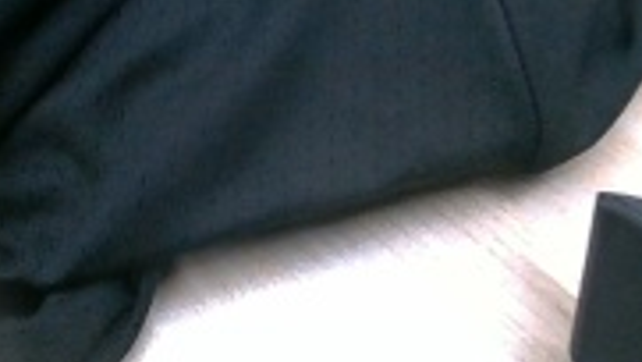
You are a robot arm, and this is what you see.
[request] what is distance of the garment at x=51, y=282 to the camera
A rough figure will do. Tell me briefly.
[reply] Maybe 4 inches.
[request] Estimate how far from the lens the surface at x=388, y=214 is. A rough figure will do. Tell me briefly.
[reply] Maybe 5 inches.
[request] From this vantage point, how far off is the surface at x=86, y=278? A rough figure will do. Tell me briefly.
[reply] 5 inches from the camera.
